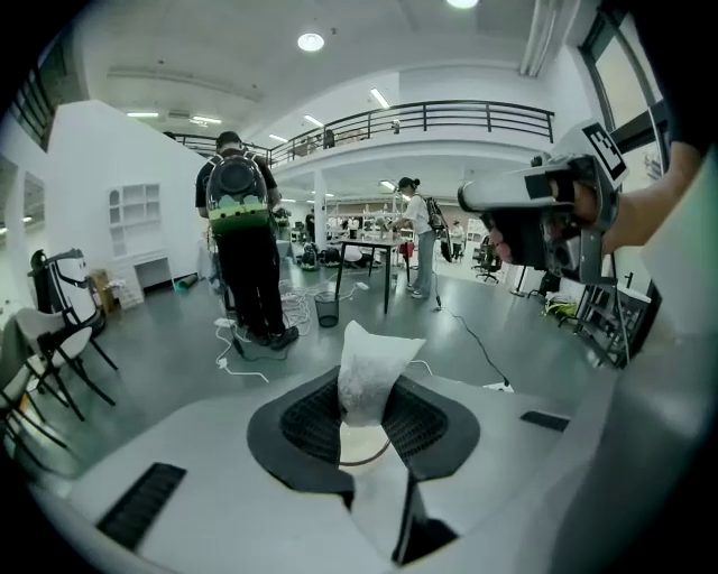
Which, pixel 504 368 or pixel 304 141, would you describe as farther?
pixel 304 141

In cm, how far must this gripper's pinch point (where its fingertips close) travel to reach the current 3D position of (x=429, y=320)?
231.4

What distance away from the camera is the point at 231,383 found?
3.435 feet

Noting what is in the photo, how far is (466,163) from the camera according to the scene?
3491mm

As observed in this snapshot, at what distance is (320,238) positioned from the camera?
586.5 centimetres

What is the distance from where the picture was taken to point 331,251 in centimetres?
471.5

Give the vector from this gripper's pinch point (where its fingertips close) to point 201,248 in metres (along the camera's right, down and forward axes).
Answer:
(-1.825, -0.455, 1.416)

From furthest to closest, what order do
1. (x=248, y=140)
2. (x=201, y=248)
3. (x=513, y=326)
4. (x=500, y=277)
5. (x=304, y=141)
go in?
1. (x=248, y=140)
2. (x=304, y=141)
3. (x=500, y=277)
4. (x=513, y=326)
5. (x=201, y=248)

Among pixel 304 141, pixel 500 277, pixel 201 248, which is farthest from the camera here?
pixel 304 141

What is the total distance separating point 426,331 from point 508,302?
7.548 ft

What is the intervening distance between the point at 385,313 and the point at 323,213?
15.048 ft

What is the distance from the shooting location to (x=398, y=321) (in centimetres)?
214.3

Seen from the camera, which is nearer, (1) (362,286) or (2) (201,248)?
(2) (201,248)

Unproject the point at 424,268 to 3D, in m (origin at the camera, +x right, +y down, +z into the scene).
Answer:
(1.145, -0.255, 2.844)

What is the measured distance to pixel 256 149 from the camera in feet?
19.371

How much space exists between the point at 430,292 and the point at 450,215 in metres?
8.589

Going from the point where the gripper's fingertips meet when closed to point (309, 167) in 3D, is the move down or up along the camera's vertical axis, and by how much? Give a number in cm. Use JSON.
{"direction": "up", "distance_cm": 404.7}

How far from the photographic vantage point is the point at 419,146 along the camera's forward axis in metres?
3.397

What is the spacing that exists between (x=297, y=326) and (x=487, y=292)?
3784 mm

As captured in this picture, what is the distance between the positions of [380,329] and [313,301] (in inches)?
47.61

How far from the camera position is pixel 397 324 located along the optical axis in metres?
2.063

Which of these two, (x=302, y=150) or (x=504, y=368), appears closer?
(x=504, y=368)

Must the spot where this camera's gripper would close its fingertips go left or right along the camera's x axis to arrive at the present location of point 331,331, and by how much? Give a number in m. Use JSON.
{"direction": "left", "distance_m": 0.320}

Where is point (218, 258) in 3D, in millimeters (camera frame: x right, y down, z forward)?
(-1210, -213, 1211)

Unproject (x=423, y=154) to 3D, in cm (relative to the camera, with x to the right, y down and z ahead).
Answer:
(158.7, -317.6, 343.8)

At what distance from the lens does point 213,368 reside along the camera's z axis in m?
1.145

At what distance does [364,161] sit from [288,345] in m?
4.994
